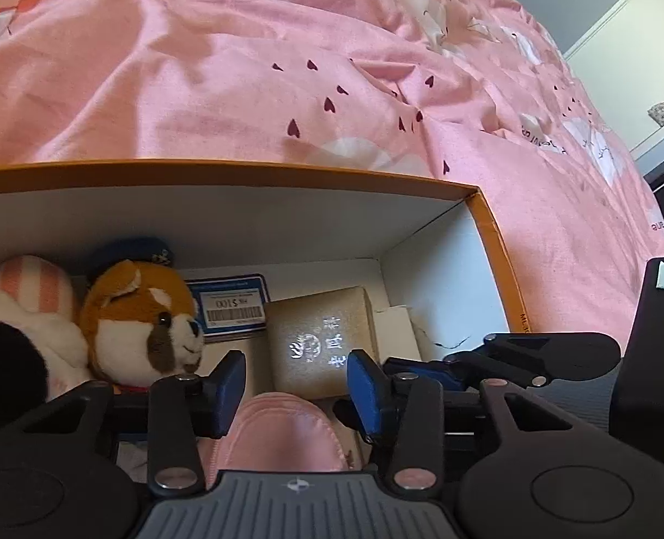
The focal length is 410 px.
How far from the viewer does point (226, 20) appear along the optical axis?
346mm

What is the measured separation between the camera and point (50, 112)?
0.197m

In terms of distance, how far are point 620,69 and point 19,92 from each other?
251.5 cm

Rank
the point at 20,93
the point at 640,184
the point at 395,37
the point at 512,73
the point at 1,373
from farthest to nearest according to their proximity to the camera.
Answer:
the point at 640,184
the point at 512,73
the point at 395,37
the point at 20,93
the point at 1,373

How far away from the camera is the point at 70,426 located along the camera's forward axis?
0.243ft

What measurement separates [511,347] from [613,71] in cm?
238.6

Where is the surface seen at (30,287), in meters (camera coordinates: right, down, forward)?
(-0.131, 0.008, 0.143)

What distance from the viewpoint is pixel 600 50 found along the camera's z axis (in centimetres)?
172.4

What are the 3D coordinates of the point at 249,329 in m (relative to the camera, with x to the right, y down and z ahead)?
(-0.050, 0.037, 0.244)

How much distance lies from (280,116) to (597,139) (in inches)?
34.95

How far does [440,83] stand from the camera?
1.346ft

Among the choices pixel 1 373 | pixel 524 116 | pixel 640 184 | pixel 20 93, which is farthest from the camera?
pixel 640 184

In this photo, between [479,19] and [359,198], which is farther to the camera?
[479,19]

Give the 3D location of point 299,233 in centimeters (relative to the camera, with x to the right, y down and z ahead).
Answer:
(-1.9, -2.1, 23.6)

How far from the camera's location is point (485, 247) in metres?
0.242

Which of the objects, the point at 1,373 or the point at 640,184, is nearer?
the point at 1,373

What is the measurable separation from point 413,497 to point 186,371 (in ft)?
0.485

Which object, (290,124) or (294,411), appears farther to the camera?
(290,124)

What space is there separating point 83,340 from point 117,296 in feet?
0.080

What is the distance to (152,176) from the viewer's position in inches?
5.51

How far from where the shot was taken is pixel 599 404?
0.139m

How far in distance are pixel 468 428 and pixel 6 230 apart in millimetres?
183

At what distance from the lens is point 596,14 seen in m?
1.645
